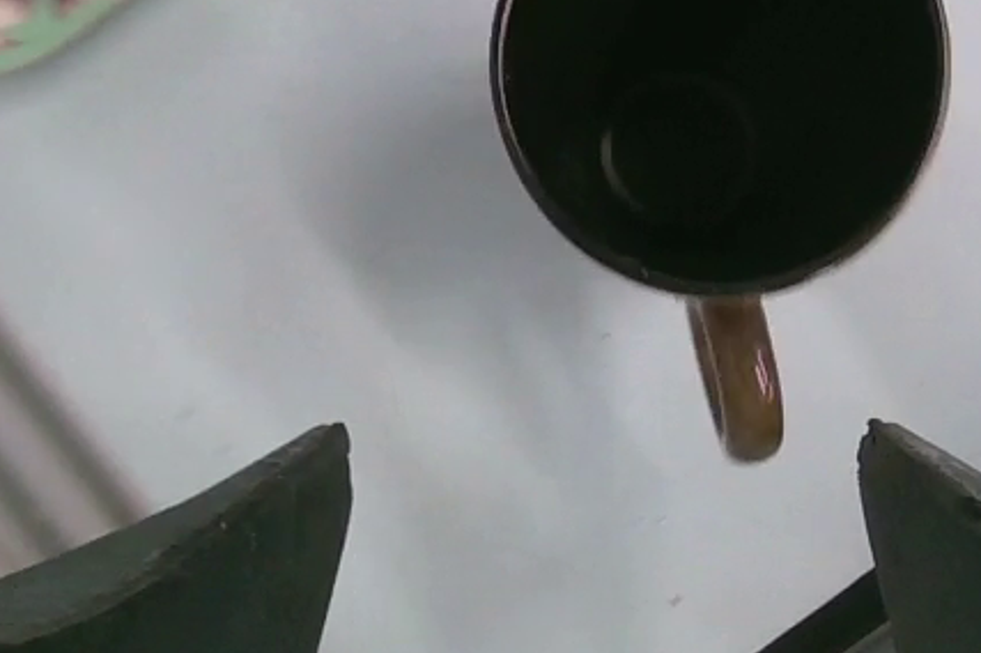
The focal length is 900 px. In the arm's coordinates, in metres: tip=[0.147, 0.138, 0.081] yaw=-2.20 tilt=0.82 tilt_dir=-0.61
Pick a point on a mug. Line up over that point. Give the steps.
Mug: at (720, 56)
Going straight down, the gripper lands at: (618, 394)
Error right in the picture ≈ 0.022 m
Error up in the picture ≈ 0.077 m
Picture right, in the arm's axes = (cos(yaw), sin(yaw)) = (cos(-2.20), sin(-2.20)) = (-0.589, -0.808)
Picture up, in the arm's axes = (-sin(yaw), cos(yaw)) = (0.808, -0.589)
Move = error right × picture right + error up × picture up = 0.022 × (-0.589, -0.808) + 0.077 × (0.808, -0.589) = (0.049, -0.063) m
New position = tip + move = (0.147, 0.138) + (0.049, -0.063) = (0.196, 0.075) m
Distance to move = √(0.049² + (-0.063)²) = 0.080 m
Lined up already (within 0.02 m)? 0.080 ≥ 0.02, so no
